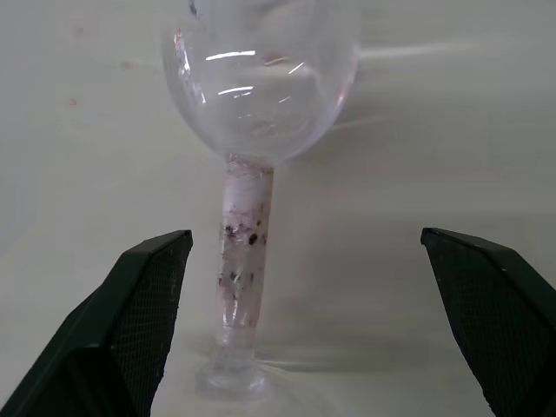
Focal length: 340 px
<question>Can you tell me whether point (116,267) or point (245,267) is closer to the camera?</question>
<answer>Point (116,267)</answer>
<question>Give me the range from the camera to point (216,339). I need it in cm. No need to be exact.</question>
<answer>12 centimeters</answer>
<question>For point (148,268) and point (246,269), which is farther from the camera?</question>
<answer>Point (246,269)</answer>
<question>Tell me the distance from the viewpoint to point (125,326). I need it in cm. No need to be exact.</question>
<answer>6 centimeters</answer>
<question>Checking: how far is point (164,294) from my camera right now in cm? No need to be exact.</question>
<answer>8 centimeters</answer>
<question>How far is point (245,267) away from point (164,294) in cm? No need to be exact.</question>
<answer>4 centimeters</answer>
<question>Distance from point (148,268) to point (216,339) in cm? No need to be exact.</question>
<answer>6 centimeters</answer>
